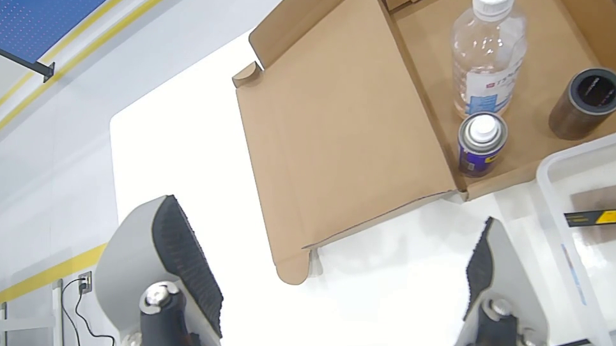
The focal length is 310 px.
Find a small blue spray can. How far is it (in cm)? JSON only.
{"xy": [482, 143], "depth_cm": 28.3}
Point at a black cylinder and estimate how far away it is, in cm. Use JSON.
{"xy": [589, 101], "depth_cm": 30.4}
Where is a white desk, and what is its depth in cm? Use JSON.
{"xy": [169, 125], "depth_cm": 56.3}
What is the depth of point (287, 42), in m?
0.457
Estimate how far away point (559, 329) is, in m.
0.327
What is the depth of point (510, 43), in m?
0.249
